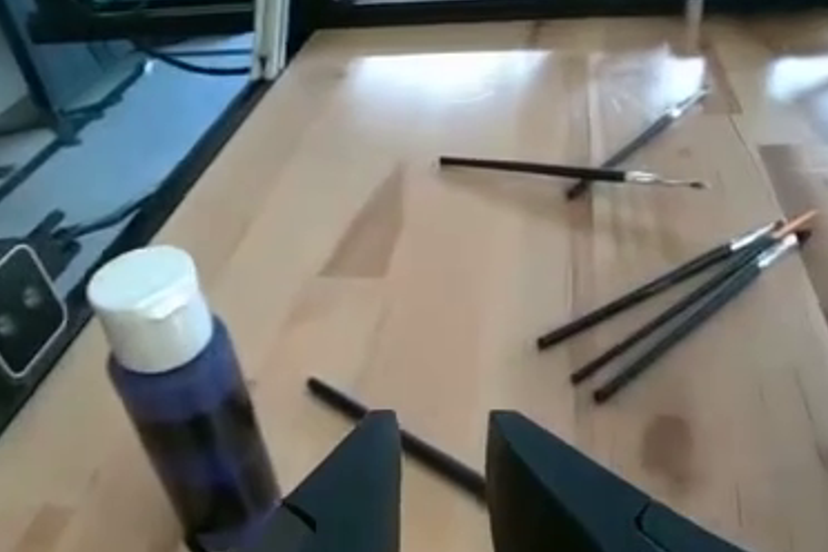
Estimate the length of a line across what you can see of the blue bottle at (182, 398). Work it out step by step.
Real size: about 3.1 cm
Endpoints: (134, 422), (238, 371)
Size in pixels = sqrt((238 - 134)^2 + (422 - 371)^2) = 116 px
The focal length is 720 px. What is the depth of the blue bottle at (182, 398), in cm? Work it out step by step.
Distance from the camera = focal length * real size / size in pixels = 720 * 3.1 / 116 = 19.2 cm
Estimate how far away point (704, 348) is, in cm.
27.9
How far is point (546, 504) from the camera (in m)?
0.08
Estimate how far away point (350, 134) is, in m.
0.46
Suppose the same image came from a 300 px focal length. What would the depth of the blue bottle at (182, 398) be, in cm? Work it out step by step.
Distance from the camera = focal length * real size / size in pixels = 300 * 3.1 / 116 = 8.0 cm
